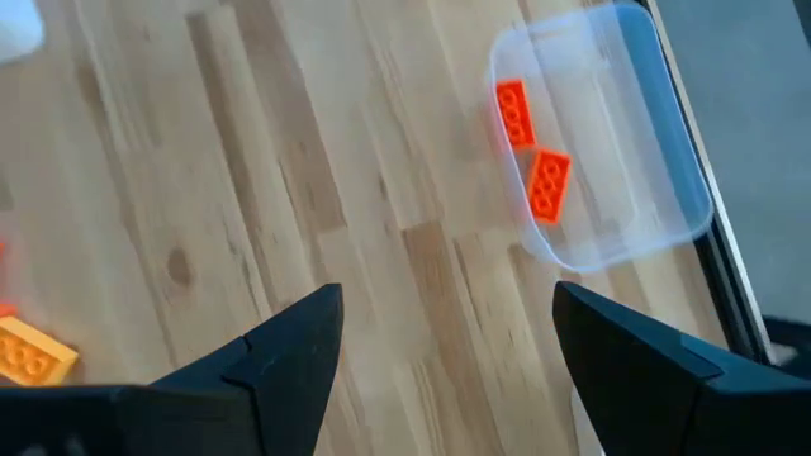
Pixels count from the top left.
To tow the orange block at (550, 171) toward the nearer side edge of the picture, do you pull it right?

yes

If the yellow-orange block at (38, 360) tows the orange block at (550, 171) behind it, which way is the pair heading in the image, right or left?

left

